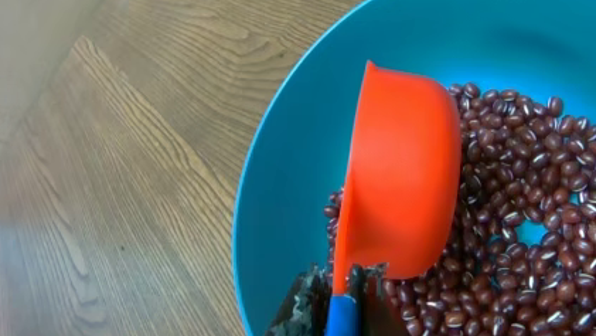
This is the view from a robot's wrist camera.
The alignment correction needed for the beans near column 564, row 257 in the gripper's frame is 8 centimetres right and 4 centimetres down.
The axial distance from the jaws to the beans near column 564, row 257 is 6 centimetres.
